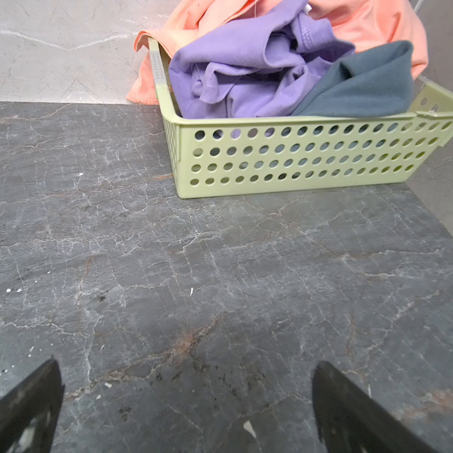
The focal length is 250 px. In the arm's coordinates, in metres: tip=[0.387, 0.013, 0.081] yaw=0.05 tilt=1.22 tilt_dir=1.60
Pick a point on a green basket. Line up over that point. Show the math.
Green basket: pixel (293, 164)
Going straight down, the gripper lands at: (179, 411)
Offset right in the image ~ 0.106 m
Offset up in the image ~ 0.184 m
Image right, in the arm's axes = (cos(yaw), sin(yaw)) = (cos(0.05), sin(0.05)) = (0.999, 0.050)
Image up, in the arm's axes = (-sin(yaw), cos(yaw)) = (-0.050, 0.999)
Move = offset right * image right + offset up * image up = 0.106 * (0.999, 0.050) + 0.184 * (-0.050, 0.999) = (0.097, 0.189) m
Target = tip + move = (0.387, 0.013) + (0.097, 0.189) = (0.484, 0.202) m
Length of the move = sqrt(0.097**2 + 0.189**2) = 0.212 m
Already lined up (within 0.02 m)? 0.212 >= 0.02, so no
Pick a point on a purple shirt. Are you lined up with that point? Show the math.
Purple shirt: pixel (245, 66)
Going straight down, the gripper lands at: (179, 411)
Offset right in the image ~ 0.049 m
Offset up in the image ~ 0.211 m
Image right, in the arm's axes = (cos(yaw), sin(yaw)) = (cos(0.05), sin(0.05)) = (0.999, 0.050)
Image up, in the arm's axes = (-sin(yaw), cos(yaw)) = (-0.050, 0.999)
Move = offset right * image right + offset up * image up = 0.049 * (0.999, 0.050) + 0.211 * (-0.050, 0.999) = (0.038, 0.213) m
Target = tip + move = (0.387, 0.013) + (0.038, 0.213) = (0.425, 0.226) m
Length of the move = sqrt(0.038**2 + 0.213**2) = 0.216 m
Lined up (within 0.02 m)? 0.216 >= 0.02, so no
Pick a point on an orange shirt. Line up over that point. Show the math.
Orange shirt: pixel (363, 20)
Going straight down, the gripper lands at: (179, 411)
Offset right in the image ~ 0.163 m
Offset up in the image ~ 0.265 m
Image right, in the arm's axes = (cos(yaw), sin(yaw)) = (cos(0.05), sin(0.05)) = (0.999, 0.050)
Image up, in the arm's axes = (-sin(yaw), cos(yaw)) = (-0.050, 0.999)
Move = offset right * image right + offset up * image up = 0.163 * (0.999, 0.050) + 0.265 * (-0.050, 0.999) = (0.150, 0.273) m
Target = tip + move = (0.387, 0.013) + (0.150, 0.273) = (0.537, 0.286) m
Length of the move = sqrt(0.150**2 + 0.273**2) = 0.311 m
Already lined up (within 0.02 m)? 0.311 >= 0.02, so no
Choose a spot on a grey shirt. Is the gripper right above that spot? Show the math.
Grey shirt: pixel (368, 86)
Going straight down, the gripper lands at: (179, 411)
Offset right in the image ~ 0.148 m
Offset up in the image ~ 0.192 m
Image right, in the arm's axes = (cos(yaw), sin(yaw)) = (cos(0.05), sin(0.05)) = (0.999, 0.050)
Image up, in the arm's axes = (-sin(yaw), cos(yaw)) = (-0.050, 0.999)
Move = offset right * image right + offset up * image up = 0.148 * (0.999, 0.050) + 0.192 * (-0.050, 0.999) = (0.138, 0.199) m
Target = tip + move = (0.387, 0.013) + (0.138, 0.199) = (0.525, 0.212) m
Length of the move = sqrt(0.138**2 + 0.199**2) = 0.242 m
Lined up (within 0.02 m)? 0.242 >= 0.02, so no
